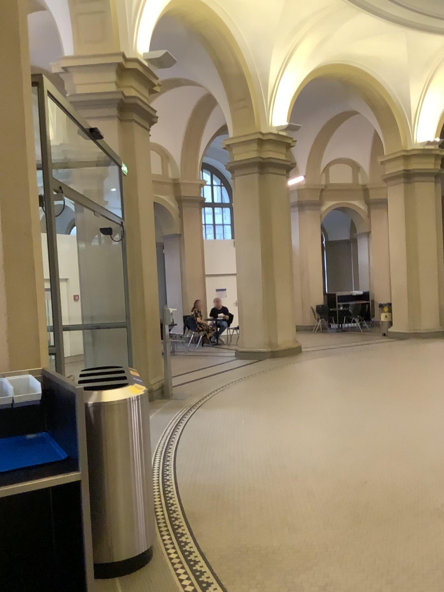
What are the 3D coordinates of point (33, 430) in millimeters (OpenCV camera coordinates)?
(-972, 691, 2733)

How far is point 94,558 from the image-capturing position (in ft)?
9.52

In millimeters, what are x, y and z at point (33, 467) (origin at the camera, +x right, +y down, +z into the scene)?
(-767, 700, 2155)

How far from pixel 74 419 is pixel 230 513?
72.1 inches

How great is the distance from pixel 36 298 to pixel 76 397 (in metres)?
1.11

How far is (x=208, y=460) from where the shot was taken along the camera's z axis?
15.3ft

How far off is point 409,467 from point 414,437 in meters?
0.74

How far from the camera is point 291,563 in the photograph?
9.63 ft

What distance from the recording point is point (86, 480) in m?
2.21

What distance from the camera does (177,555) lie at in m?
3.07

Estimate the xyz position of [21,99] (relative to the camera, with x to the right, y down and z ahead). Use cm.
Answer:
(-115, -112, 306)

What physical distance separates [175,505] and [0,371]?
164 cm

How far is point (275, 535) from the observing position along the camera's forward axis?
128 inches

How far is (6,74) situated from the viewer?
2.97 m

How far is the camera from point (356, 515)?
3.49m

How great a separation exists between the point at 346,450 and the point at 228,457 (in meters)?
1.06

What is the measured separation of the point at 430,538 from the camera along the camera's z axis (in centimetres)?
315
